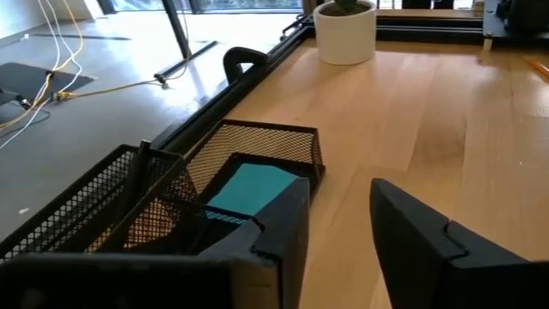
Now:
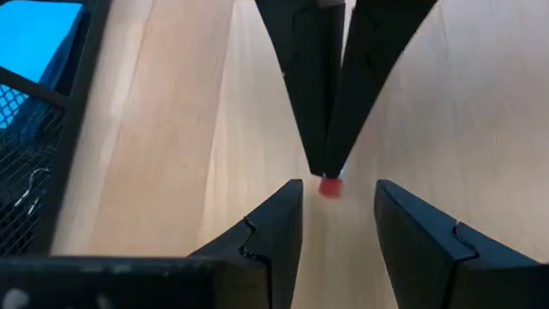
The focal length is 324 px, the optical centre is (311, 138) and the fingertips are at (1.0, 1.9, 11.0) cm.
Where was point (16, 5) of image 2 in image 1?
[272, 168]
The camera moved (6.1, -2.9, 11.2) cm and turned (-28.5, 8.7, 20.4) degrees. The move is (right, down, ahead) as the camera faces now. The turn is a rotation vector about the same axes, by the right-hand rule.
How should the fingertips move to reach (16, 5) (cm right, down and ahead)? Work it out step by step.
Match in image 1: (272, 168)
Lens distortion: small
Without the rotation = (272, 168) rotated by (28.5, -8.7, -20.4) degrees = (200, 24)
Parallax in x = 200 − 16 = 184 px
Pixels from centre = 200 − 311 = -111 px
Depth = (focal length × move right − pixels from centre × move ahead) ÷ parallax = (324 × 6.1 − (-111) × 11.2) ÷ 184 = (1976.4 − (-1243.2)) ÷ 184 = 3219.6 ÷ 184 = 17.5 cm
Right of the camera ≈ -16.1 cm
Down from the camera ≈ -7.2 cm
Offset = (right, down, depth) − fingertips = (-16.1, -7.2, 17.5) − (1.0, 1.9, 11.0) = (-17.1, -9.1, 6.5) cm
Would closing now pinch that exact spot? no
